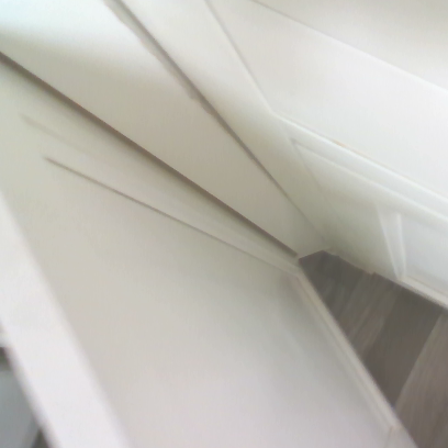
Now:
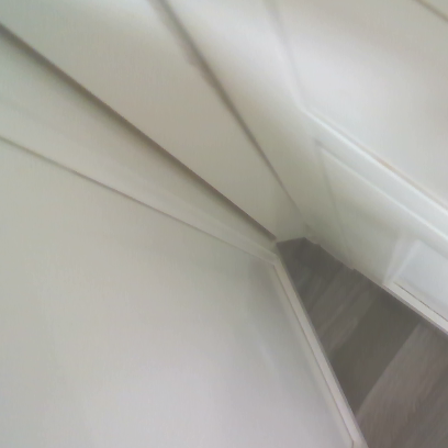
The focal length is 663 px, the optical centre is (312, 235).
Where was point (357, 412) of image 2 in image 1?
[394, 403]
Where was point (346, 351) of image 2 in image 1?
[377, 350]
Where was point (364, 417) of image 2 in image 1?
[402, 409]
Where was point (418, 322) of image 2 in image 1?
[440, 313]
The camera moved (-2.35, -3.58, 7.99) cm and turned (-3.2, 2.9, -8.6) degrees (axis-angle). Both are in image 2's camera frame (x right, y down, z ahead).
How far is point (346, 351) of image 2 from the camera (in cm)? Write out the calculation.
In image 1: (377, 350)
Lens distortion: small
Without the rotation = (377, 350) rotated by (3.2, -2.9, 8.6) degrees = (328, 318)
Shift in y = 318 − 351 = -33 px
Pixels from centre = 318 − 235 = 83 px
Depth = (focal length × move down − pixels from centre × move ahead) / shift = (663 × (-3.58) − 83 × 7.99) / (-33) = (-2373.54 − 663.17) / (-33) = -3036.71 / (-33) = 92.0 cm
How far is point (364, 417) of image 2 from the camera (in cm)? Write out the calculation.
In image 1: (402, 409)
Lens distortion: small
Without the rotation = (402, 409) rotated by (3.2, -2.9, 8.6) degrees = (343, 378)
Shift in y = 378 − 417 = -39 px
Pixels from centre = 378 − 235 = 143 px
Depth = (focal length × move down − pixels from centre × move ahead) / shift = (663 × (-3.58) − 143 × 7.99) / (-39) = (-2373.54 − 1142.57) / (-39) = -3516.11 / (-39) = 90.2 cm
